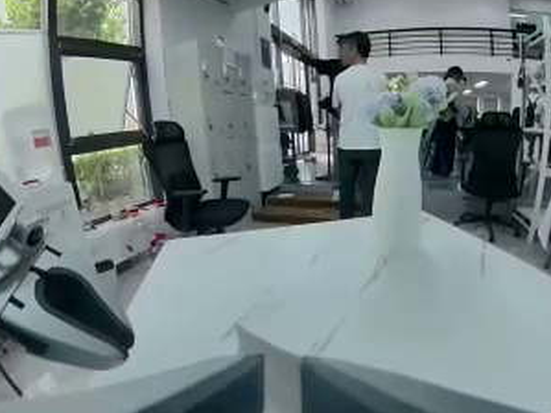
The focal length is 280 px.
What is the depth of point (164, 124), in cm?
194.0
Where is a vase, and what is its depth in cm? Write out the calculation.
Position in the image: (397, 212)
Edge pixels: (375, 192), (421, 193)
Size in pixels = sqrt((421 - 375)^2 + (193 - 192)^2) = 46 px
Physical size: about 8.3 cm
Depth = focal length * physical size / size in pixels = 280 * 8.3 / 46 = 50.5 cm
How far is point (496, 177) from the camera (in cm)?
229.2
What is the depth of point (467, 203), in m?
2.867
